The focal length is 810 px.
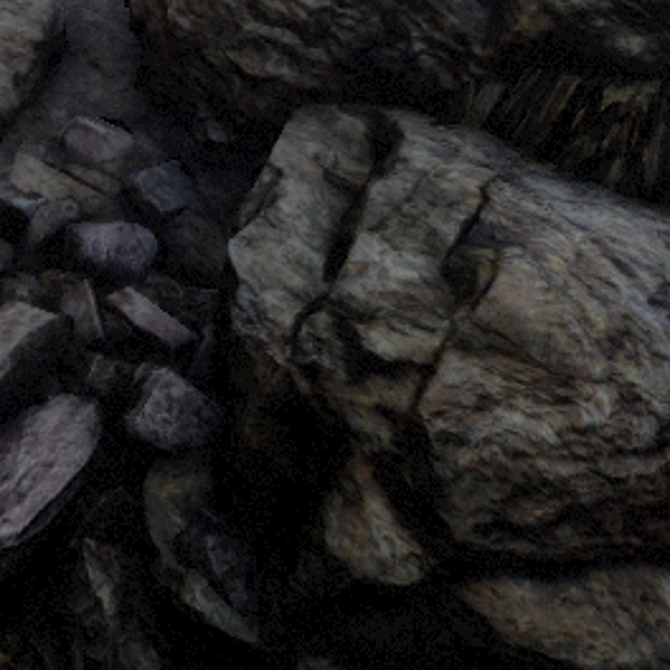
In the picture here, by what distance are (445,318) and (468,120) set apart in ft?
7.27

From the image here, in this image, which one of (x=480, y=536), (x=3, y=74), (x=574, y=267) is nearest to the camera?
(x=480, y=536)

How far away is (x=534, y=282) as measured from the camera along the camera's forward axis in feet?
14.0

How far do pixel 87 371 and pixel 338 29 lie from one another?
122 inches

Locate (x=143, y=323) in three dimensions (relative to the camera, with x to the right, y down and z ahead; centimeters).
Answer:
(-137, -9, 559)

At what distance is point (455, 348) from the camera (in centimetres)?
417

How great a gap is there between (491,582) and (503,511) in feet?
1.04

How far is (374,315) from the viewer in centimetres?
418

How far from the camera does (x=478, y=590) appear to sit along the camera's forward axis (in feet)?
12.9

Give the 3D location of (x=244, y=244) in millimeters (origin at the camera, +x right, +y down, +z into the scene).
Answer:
(-565, -553, 4870)

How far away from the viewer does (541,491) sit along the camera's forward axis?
3957 millimetres

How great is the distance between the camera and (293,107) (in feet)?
20.5

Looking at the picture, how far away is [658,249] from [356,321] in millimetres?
1790

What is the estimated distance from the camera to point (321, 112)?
20.0ft

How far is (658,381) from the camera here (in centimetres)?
427

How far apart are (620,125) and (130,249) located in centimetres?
341

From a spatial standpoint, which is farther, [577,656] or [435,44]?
[435,44]

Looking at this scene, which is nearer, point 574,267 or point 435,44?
point 574,267

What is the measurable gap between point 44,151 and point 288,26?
242 centimetres

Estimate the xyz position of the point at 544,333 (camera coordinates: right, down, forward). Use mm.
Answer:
(927, -27, 4168)

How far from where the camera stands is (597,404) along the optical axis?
13.4ft

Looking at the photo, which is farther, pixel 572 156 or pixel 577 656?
pixel 572 156

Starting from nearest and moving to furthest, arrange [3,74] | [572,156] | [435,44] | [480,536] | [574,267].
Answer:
1. [480,536]
2. [574,267]
3. [572,156]
4. [435,44]
5. [3,74]
